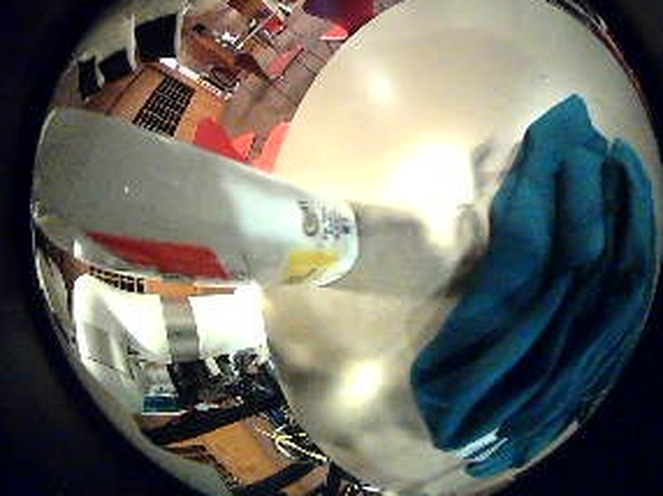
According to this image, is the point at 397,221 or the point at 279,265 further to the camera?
the point at 397,221

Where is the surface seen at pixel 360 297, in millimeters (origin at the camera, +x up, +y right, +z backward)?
(-36, 20, -126)

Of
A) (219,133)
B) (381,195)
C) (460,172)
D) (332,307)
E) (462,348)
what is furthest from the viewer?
(219,133)

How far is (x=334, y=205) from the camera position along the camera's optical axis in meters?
0.10

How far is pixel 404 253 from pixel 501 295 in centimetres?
6.2

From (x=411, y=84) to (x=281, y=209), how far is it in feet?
0.54

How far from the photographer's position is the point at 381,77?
12.1cm

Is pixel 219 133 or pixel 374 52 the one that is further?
pixel 219 133

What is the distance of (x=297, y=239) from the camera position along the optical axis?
0.08 meters

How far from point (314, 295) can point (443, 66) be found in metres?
0.25

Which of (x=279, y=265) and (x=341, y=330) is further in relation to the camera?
(x=341, y=330)

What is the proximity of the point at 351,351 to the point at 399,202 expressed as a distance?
0.12 metres

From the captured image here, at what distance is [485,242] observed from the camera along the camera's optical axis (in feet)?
0.26

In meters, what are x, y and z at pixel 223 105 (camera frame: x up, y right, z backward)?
(3.062, -2.654, -2.812)

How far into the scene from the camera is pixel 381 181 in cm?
11.9

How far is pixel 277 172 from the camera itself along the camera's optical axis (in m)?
0.19

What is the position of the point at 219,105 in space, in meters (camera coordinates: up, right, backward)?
(2.977, -2.700, -2.709)

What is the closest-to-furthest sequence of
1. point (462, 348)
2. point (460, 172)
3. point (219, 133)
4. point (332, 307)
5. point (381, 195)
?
point (462, 348) → point (460, 172) → point (381, 195) → point (332, 307) → point (219, 133)

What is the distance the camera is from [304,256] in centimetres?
8.6

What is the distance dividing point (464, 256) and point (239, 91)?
475.2 centimetres

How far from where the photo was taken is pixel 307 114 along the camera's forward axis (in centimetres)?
17.5

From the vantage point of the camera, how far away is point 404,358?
10.5 cm

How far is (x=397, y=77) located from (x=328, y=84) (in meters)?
0.10
